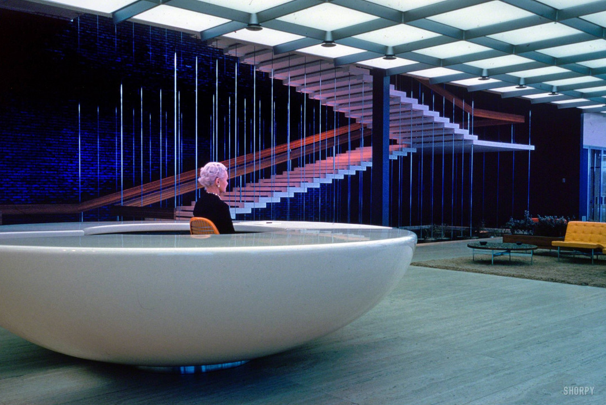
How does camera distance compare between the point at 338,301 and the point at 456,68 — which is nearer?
the point at 338,301

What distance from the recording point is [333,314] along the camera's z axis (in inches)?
112

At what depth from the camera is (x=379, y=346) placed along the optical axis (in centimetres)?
369

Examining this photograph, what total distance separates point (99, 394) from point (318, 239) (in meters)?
1.31

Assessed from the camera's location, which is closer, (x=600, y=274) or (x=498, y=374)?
(x=498, y=374)

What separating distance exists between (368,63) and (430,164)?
5.11m

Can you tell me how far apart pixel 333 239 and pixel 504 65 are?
8.92 m

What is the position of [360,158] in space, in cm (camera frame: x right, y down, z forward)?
(125, -97, 1219)

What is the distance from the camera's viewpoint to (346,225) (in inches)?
160

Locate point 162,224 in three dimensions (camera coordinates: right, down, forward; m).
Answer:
(-1.14, 0.17, 4.51)

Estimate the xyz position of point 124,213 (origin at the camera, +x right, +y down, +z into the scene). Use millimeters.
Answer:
(-3012, 192, 9437)

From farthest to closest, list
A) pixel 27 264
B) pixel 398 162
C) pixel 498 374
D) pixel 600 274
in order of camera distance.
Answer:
1. pixel 398 162
2. pixel 600 274
3. pixel 498 374
4. pixel 27 264

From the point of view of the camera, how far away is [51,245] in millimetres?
2466

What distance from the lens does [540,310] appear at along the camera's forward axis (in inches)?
197

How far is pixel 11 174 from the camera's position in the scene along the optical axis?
926 cm

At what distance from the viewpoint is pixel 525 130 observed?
52.3 feet

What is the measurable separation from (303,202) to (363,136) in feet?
7.03

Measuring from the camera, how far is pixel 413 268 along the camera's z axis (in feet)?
25.9

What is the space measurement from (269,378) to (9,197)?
7887 millimetres

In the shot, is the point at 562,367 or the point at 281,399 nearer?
the point at 281,399

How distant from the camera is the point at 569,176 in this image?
619 inches

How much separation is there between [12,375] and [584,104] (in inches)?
601

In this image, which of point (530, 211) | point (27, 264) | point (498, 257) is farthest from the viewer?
point (530, 211)
